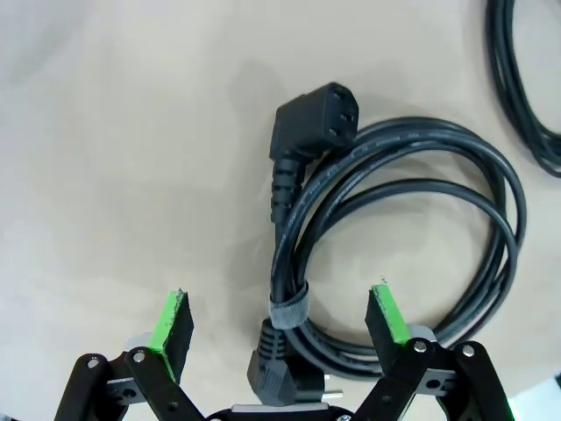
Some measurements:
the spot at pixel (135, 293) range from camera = 6.4 in
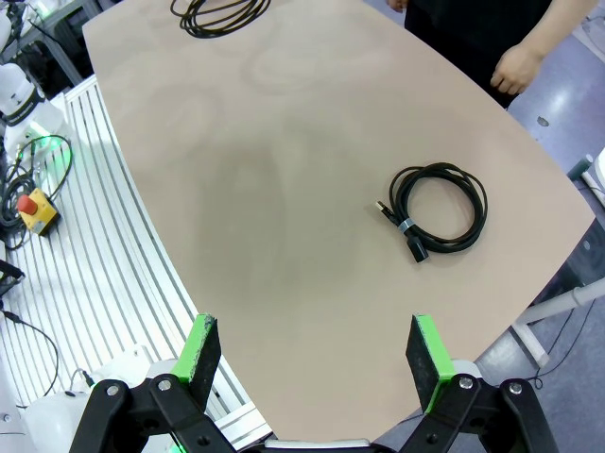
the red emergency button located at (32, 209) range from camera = 22.6 in
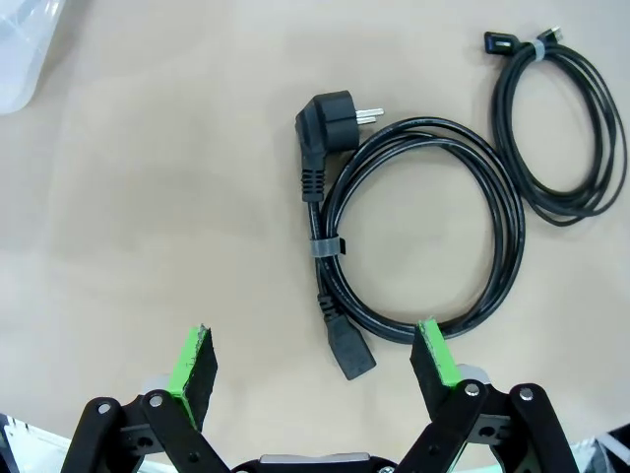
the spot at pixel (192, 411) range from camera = 4.0 in
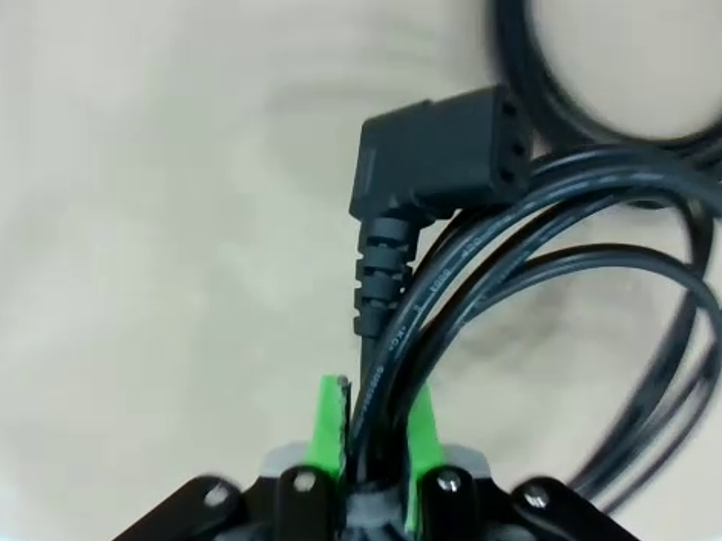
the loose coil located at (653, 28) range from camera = 7.2 in
